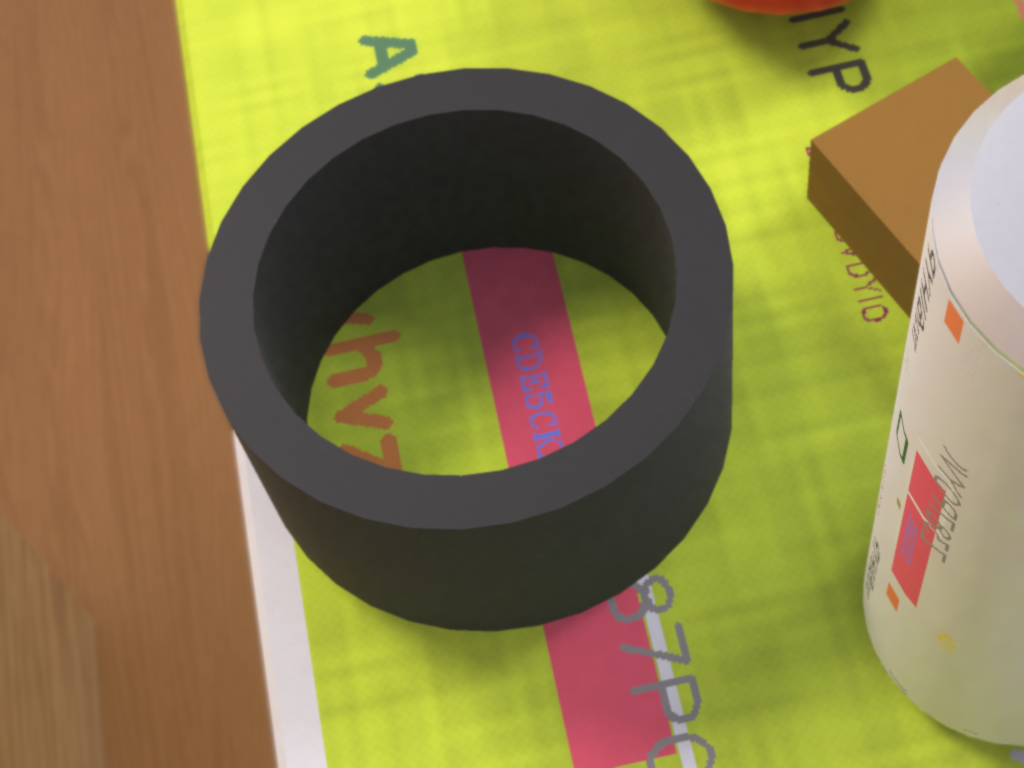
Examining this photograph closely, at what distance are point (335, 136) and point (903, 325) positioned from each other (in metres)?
0.119

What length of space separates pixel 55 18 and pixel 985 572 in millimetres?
1351

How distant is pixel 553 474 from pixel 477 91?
82mm

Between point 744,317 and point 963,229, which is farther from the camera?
point 744,317

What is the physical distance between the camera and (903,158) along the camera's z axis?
353 mm

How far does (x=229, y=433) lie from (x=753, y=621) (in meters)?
0.981

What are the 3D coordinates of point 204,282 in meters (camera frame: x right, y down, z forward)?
(-0.056, -0.018, 0.324)

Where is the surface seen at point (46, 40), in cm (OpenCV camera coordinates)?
(-38.4, -28.3, 147.6)

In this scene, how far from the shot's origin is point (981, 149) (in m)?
0.218

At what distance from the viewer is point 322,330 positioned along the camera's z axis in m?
0.365

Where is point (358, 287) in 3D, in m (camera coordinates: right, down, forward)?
(-0.032, -0.020, 0.370)

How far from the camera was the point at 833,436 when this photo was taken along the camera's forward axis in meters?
0.349

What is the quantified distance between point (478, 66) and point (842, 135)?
88 mm

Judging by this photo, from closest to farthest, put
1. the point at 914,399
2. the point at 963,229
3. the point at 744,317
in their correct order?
1. the point at 963,229
2. the point at 914,399
3. the point at 744,317

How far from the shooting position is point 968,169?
217mm

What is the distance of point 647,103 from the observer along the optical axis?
392 mm

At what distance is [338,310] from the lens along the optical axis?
1.207 ft

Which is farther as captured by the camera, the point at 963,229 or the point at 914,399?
the point at 914,399

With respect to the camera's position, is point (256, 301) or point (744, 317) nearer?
point (256, 301)

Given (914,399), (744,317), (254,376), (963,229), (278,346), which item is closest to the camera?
(963,229)

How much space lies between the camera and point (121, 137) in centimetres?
142.0

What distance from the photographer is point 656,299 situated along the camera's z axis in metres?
0.357

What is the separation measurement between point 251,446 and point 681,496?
7.8 centimetres
